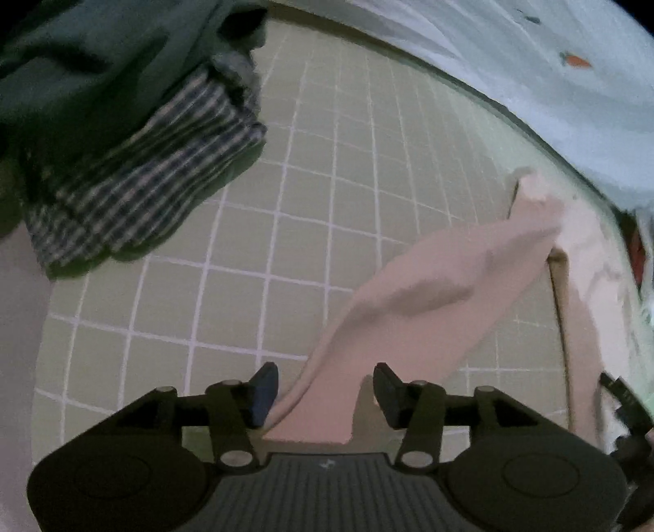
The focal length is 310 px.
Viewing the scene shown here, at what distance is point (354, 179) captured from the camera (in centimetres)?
24.4

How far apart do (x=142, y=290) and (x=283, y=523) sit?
0.170m

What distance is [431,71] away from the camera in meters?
0.382

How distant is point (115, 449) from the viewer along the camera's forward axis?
0.055 m

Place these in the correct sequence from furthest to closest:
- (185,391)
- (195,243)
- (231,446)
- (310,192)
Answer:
(310,192), (195,243), (185,391), (231,446)

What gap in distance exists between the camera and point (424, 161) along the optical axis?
0.930ft

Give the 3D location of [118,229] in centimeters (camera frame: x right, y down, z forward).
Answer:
(-12.8, -4.4, 15.8)

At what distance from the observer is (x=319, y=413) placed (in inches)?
6.77

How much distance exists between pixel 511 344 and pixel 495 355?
0.092 feet

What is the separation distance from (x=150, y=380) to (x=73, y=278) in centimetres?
8.9

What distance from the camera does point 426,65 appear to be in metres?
0.373

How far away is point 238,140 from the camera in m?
0.196

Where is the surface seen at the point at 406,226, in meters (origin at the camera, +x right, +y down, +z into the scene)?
(0.069, -0.062, 0.244)

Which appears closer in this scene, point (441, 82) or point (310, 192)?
point (310, 192)

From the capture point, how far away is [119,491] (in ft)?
0.139

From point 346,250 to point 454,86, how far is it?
16.56 inches

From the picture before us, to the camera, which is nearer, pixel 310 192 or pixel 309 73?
pixel 310 192

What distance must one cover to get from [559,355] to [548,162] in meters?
0.405

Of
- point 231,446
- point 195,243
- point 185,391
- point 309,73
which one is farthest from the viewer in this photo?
point 309,73

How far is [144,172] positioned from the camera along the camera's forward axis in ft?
0.524

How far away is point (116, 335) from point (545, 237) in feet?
1.468

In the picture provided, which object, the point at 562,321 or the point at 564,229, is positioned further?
the point at 564,229

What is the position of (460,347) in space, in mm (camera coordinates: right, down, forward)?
(106, 37, 223)
